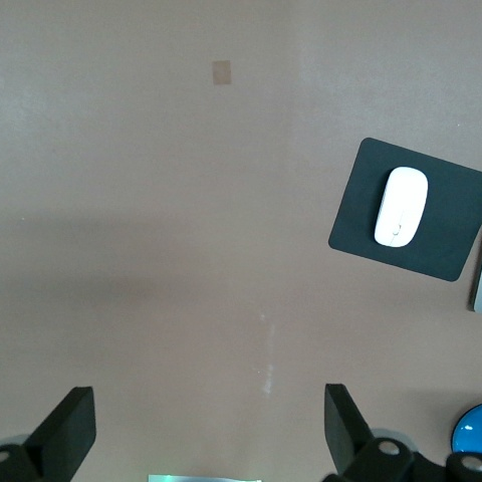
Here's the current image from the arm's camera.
Prompt: How far above or below the gripper's pointing line does the mouse sit in the in-hand camera, in centimetres? Just the number. Count down as positive.
Response: -7.8

Prompt: Side of the mouse with respect to the end effector: left or right?
Response: right

Prompt: I'd like the distance from the camera to the mouse. In centimetres, please. Just the number.
Response: 52.8

